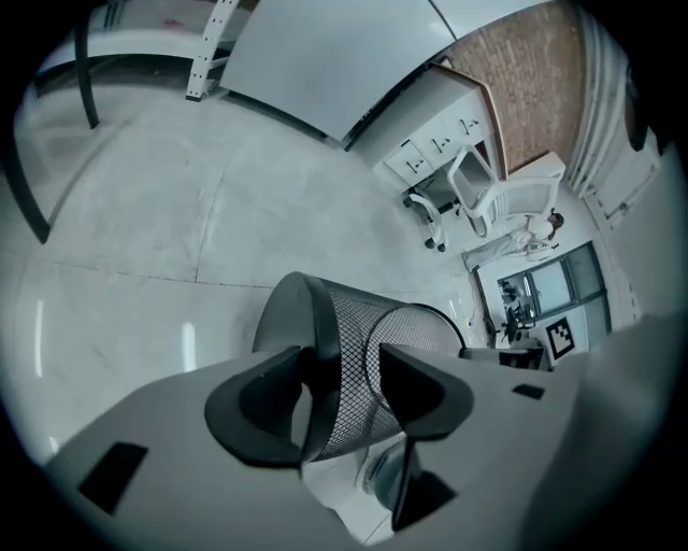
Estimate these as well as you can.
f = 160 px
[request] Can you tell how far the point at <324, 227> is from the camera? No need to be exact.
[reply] 17 inches
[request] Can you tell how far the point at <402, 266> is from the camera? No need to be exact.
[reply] 26 inches
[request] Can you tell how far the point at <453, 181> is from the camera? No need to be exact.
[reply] 30 inches
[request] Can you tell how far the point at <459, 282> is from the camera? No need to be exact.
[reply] 55 inches
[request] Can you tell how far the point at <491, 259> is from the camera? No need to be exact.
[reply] 89 inches
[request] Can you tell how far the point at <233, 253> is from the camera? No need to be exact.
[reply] 10 inches
